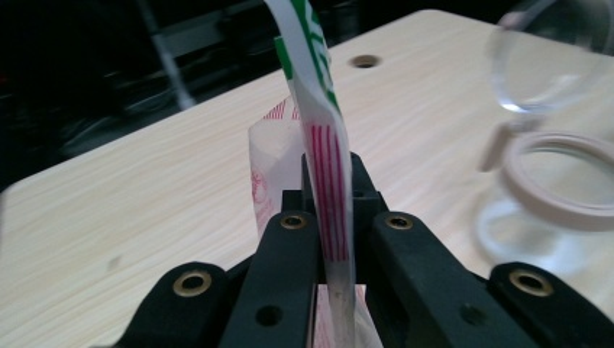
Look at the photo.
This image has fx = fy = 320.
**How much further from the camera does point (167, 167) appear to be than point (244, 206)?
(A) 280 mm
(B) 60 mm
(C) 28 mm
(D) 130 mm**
B

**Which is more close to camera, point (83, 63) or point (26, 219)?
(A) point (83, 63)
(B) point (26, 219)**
B

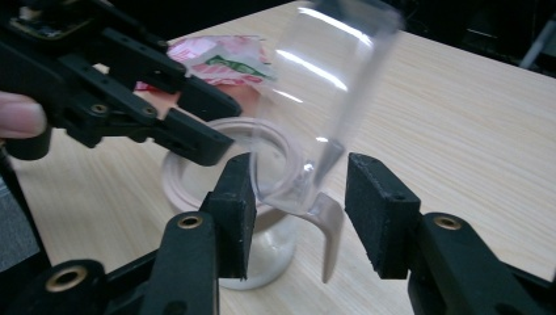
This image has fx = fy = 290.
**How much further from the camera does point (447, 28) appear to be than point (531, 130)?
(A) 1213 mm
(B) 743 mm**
A

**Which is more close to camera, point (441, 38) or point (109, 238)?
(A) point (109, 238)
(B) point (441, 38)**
A

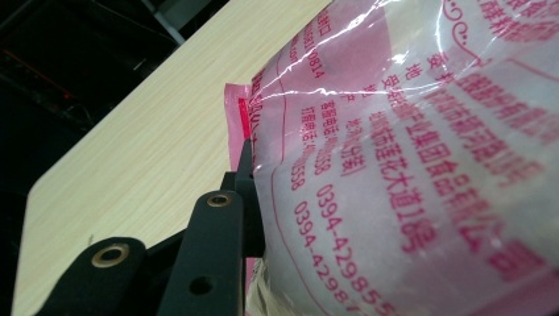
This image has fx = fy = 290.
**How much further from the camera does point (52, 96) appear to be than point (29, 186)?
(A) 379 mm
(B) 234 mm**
A

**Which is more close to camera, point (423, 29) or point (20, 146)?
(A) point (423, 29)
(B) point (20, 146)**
A

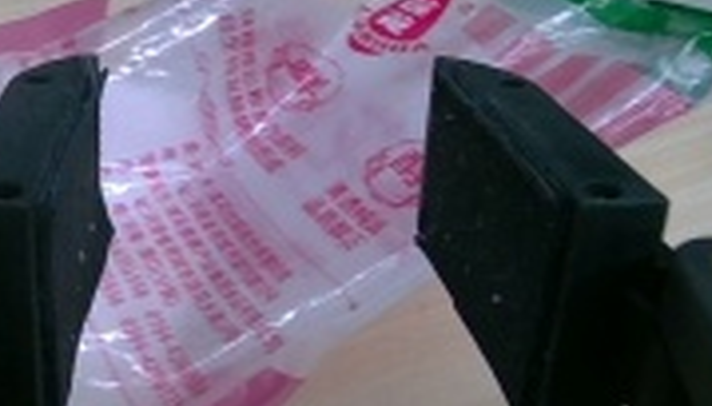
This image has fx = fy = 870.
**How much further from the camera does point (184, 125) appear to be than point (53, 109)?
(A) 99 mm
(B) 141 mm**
A

